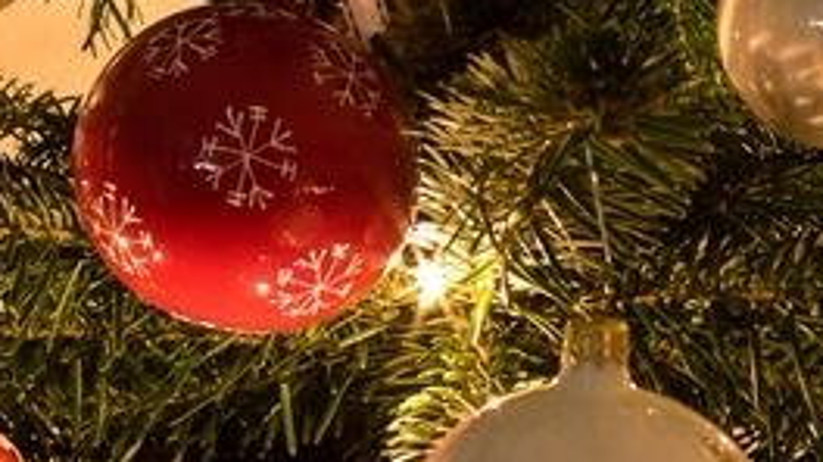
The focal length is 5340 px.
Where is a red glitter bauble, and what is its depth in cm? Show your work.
Pixel: (244, 167)
Edge pixels: (88, 104), (403, 232)
Size in the image = √((403 - 88)² + (232 - 104)²) = 340 px
Actual size ≈ 7.7 cm
Depth = focal length · actual size / size in the image = 5340 · 7.7 / 340 = 120.9 cm
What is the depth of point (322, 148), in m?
1.193
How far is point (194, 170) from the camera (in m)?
1.193
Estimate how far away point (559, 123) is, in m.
1.252
